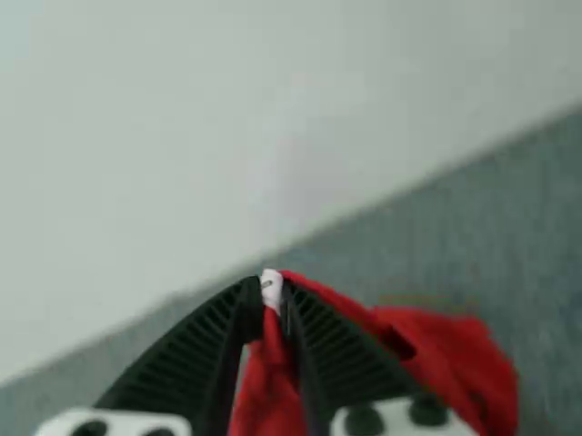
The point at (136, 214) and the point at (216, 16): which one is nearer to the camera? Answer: The point at (216, 16) is in front.
